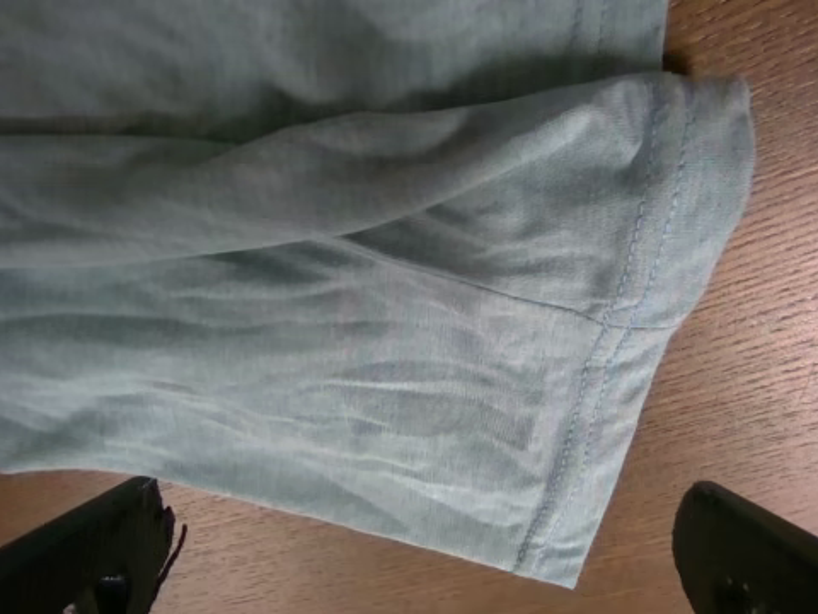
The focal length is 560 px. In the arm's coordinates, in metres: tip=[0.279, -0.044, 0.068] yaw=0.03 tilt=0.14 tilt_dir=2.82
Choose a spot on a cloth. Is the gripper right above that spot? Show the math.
Cloth: pixel (302, 239)
Going straight down, the gripper lands at: (454, 332)
Offset right in the picture ≈ -0.044 m
Offset up in the picture ≈ 0.026 m
Picture right, in the arm's axes = (cos(yaw), sin(yaw)) = (cos(0.03), sin(0.03)) = (1.000, 0.030)
Picture up, in the arm's axes = (-sin(yaw), cos(yaw)) = (-0.030, 1.000)
Move = offset right · picture right + offset up · picture up = -0.044 · (1.000, 0.030) + 0.026 · (-0.030, 1.000) = (-0.045, 0.025) m
New position = tip + move = (0.279, -0.044) + (-0.045, 0.025) = (0.234, -0.019) m
Length of the move = √((-0.045)² + 0.025²) = 0.051 m
Lined up (within 0.02 m)? 0.051 ≥ 0.02, so no
